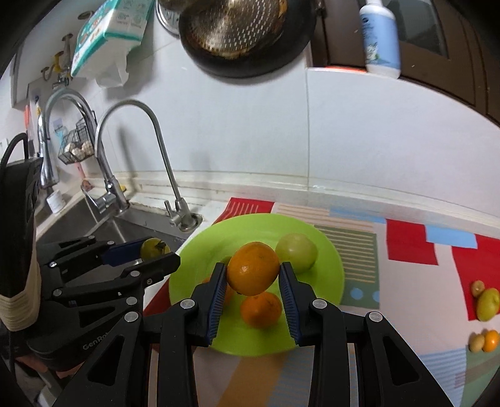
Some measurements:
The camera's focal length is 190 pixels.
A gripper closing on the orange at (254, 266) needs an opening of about 33 millimeters.
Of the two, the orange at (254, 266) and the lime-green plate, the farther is the lime-green plate.
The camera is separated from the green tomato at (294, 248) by 223 millimeters.
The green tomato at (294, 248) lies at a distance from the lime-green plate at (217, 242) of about 122 millimeters.
